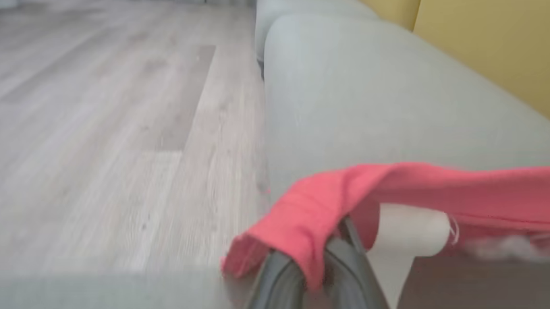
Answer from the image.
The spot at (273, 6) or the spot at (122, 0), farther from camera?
My answer is the spot at (122, 0).
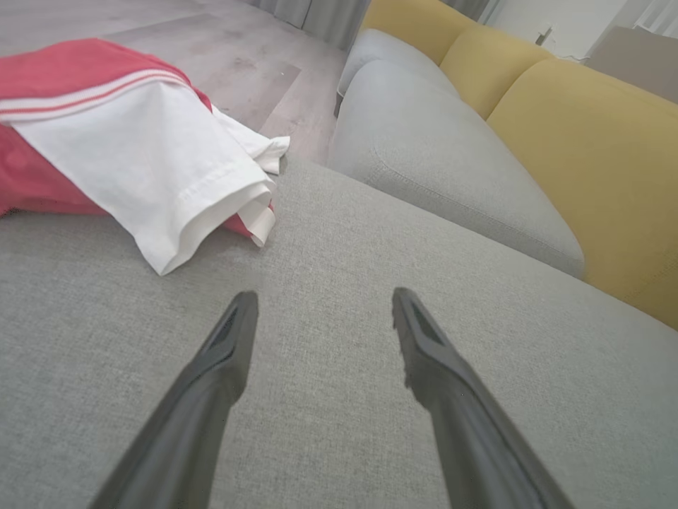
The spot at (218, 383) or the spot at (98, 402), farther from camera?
My answer is the spot at (98, 402).
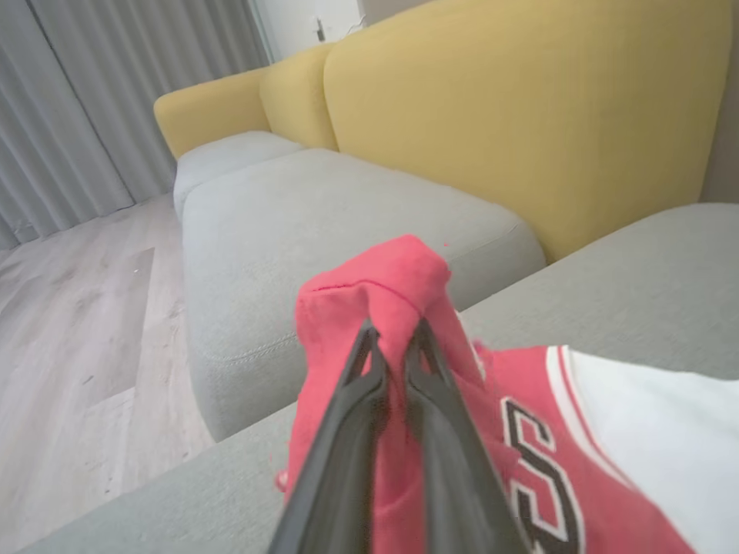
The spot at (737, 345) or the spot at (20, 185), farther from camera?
My answer is the spot at (20, 185).
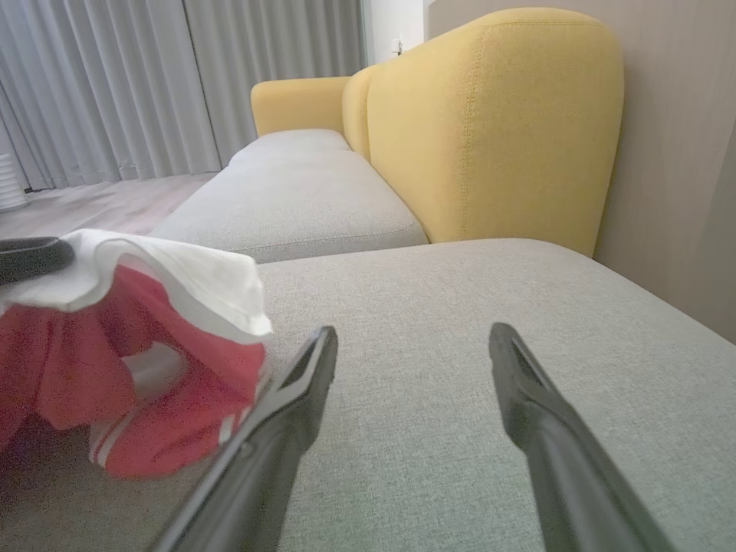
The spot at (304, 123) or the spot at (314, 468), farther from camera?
My answer is the spot at (304, 123).
